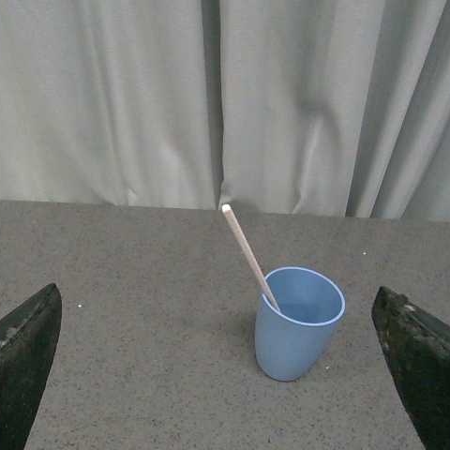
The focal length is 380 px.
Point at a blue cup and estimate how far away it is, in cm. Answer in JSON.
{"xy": [297, 323], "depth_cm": 32.5}
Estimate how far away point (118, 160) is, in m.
0.625
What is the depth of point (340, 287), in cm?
53.6
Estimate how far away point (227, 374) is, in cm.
39.9
